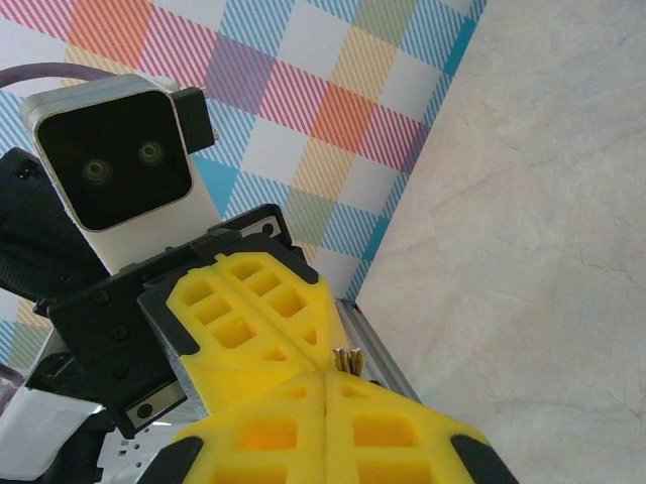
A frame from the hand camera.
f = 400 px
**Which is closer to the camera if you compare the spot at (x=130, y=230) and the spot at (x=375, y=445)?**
The spot at (x=375, y=445)

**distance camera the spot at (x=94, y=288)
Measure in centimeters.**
13.5 centimetres

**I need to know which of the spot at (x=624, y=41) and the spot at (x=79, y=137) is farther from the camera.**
The spot at (x=624, y=41)

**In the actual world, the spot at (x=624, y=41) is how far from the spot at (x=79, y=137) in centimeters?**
44.2 centimetres

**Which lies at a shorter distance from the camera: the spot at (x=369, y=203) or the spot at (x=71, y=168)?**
The spot at (x=71, y=168)

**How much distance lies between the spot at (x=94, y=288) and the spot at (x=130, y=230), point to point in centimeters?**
2.4 centimetres

